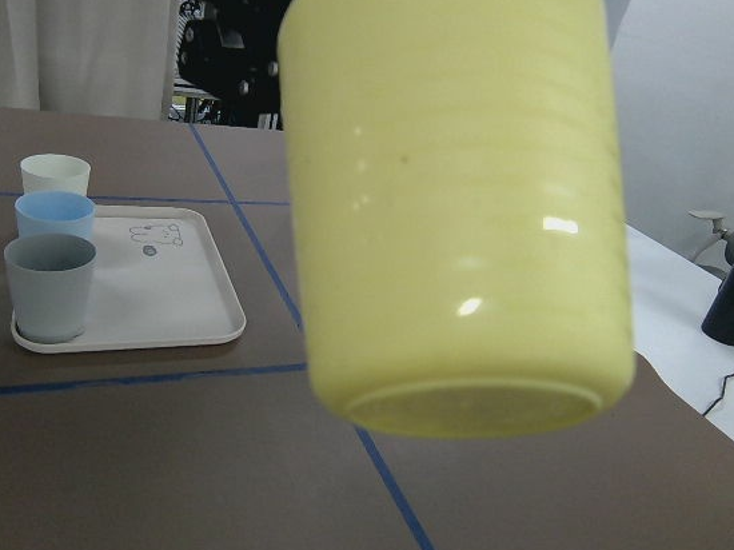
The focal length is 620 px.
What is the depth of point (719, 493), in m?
0.57
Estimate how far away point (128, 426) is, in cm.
50.3
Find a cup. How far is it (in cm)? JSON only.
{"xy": [446, 68], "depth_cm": 11.7}
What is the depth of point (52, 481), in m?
0.44
